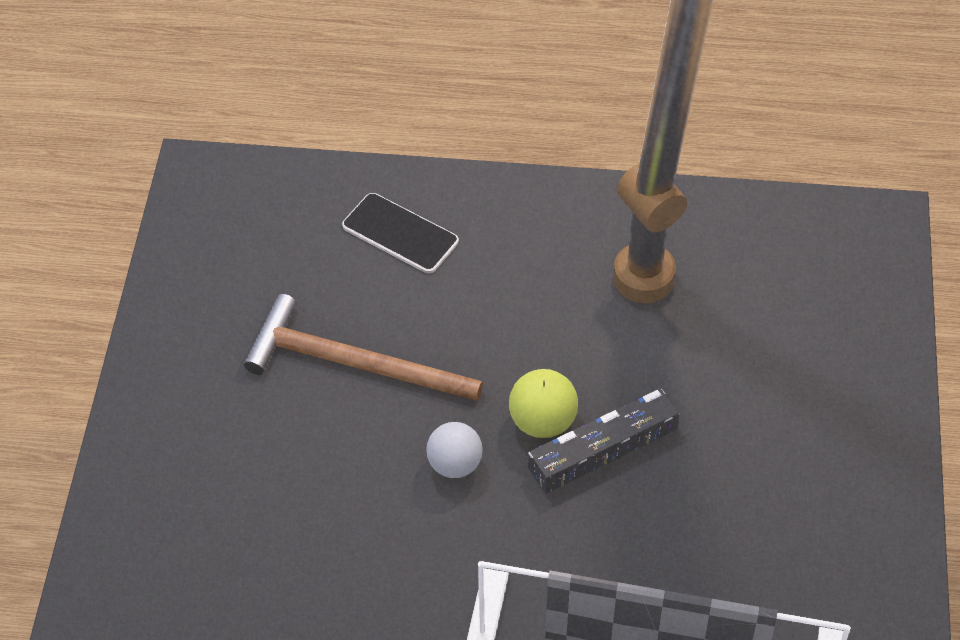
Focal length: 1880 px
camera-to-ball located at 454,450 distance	220 centimetres
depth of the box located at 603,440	224 centimetres
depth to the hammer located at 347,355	233 centimetres
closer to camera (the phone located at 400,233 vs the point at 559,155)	the phone located at 400,233
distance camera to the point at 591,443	224 centimetres
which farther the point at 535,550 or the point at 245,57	the point at 245,57
